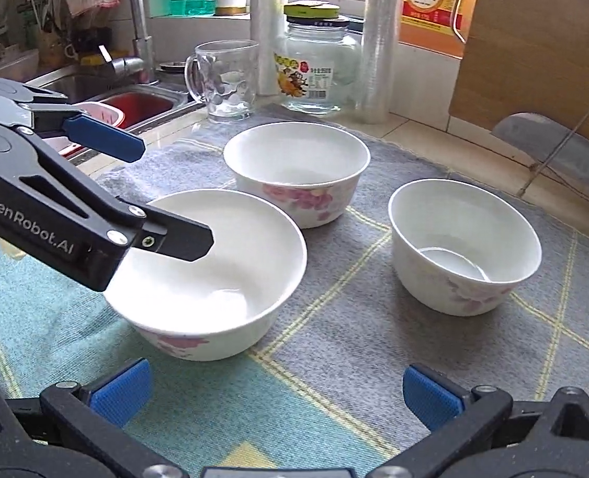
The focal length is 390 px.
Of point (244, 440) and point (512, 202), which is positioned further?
point (512, 202)

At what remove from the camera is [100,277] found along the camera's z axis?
0.358 feet

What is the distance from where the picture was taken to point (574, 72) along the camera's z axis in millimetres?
308

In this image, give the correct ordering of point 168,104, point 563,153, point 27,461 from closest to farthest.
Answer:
point 27,461 < point 563,153 < point 168,104

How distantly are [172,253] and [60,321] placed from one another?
124 millimetres

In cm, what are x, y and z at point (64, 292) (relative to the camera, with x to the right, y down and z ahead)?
(-16.1, 3.5, 23.8)

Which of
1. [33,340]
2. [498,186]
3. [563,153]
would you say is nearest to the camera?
[33,340]

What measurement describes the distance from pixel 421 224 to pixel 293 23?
0.327 m

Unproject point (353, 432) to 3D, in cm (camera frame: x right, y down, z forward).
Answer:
(3.1, 9.7, 17.8)

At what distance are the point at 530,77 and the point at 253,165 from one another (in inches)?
12.19

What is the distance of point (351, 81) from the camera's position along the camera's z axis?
0.484m

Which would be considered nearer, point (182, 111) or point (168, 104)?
point (182, 111)

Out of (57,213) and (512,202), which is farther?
(512,202)

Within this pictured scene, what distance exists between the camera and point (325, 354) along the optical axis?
0.709 ft

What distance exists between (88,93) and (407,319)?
0.907 meters

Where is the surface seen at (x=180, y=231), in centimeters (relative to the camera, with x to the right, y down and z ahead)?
(-4.8, -0.4, 16.1)

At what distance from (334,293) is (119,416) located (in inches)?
6.92

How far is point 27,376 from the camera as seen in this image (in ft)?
0.601

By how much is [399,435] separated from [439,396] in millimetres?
99

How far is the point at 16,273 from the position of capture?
0.249 metres

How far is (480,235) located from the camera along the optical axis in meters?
0.269

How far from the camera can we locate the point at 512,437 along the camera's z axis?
0.229 ft

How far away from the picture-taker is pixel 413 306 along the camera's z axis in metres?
0.248
